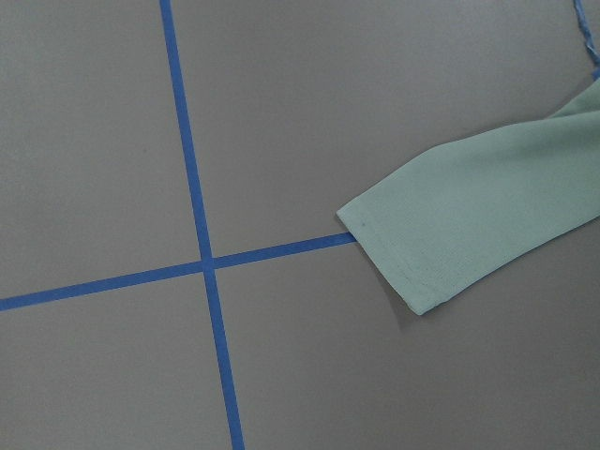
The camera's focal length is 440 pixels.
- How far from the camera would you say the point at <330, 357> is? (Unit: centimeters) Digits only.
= 38.1
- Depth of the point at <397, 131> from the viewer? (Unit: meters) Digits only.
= 0.411
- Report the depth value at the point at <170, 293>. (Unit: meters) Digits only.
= 0.383
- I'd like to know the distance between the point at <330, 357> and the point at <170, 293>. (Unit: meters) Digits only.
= 0.151
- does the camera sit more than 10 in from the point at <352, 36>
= yes
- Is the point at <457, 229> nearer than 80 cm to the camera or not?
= yes
